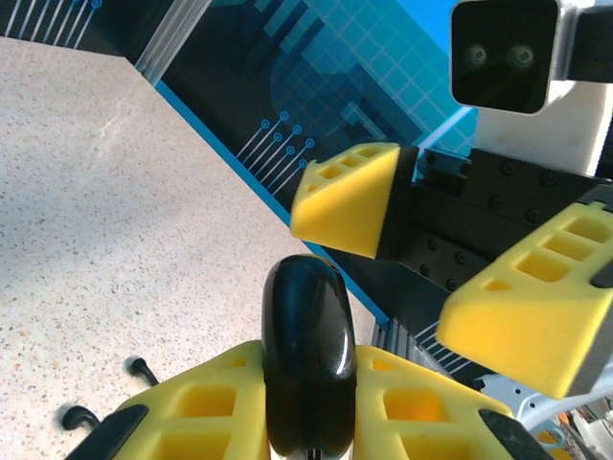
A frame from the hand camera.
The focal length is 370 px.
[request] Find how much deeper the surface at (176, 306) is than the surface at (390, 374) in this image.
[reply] ~0.335 m.
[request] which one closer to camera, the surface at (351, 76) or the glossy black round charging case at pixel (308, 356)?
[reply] The glossy black round charging case at pixel (308, 356).
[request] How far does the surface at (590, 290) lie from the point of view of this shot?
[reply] ~0.088 m.
